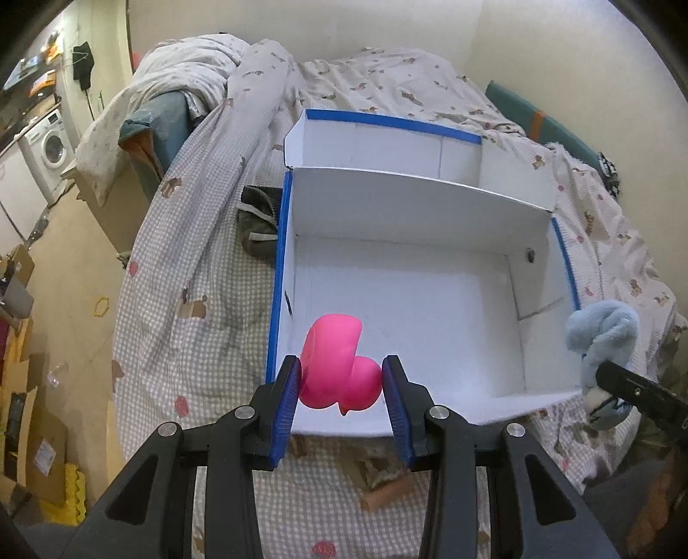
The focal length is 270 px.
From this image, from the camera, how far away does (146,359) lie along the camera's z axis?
26.3cm

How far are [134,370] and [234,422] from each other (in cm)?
31.2

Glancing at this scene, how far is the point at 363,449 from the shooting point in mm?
240

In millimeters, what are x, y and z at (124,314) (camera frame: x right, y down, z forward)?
(-304, 31, 278)

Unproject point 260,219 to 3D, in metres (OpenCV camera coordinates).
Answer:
(-0.121, -0.111, 0.376)

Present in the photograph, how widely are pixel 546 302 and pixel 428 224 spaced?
19.6 cm

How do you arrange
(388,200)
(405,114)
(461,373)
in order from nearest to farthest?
1. (388,200)
2. (461,373)
3. (405,114)

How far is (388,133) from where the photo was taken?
40.5 cm

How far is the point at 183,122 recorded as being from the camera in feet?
1.299

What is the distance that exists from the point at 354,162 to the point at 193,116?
381 mm

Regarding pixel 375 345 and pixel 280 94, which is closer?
pixel 375 345

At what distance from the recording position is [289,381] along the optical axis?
99mm

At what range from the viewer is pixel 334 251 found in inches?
13.40

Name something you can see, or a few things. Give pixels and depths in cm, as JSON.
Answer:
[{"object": "bed", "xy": [193, 301], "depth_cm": 31.4}, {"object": "white box", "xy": [430, 313], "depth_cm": 32.3}]

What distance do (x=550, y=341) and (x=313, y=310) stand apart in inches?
12.28

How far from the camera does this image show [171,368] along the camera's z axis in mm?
270

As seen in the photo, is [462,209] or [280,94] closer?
[462,209]

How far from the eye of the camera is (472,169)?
0.434m
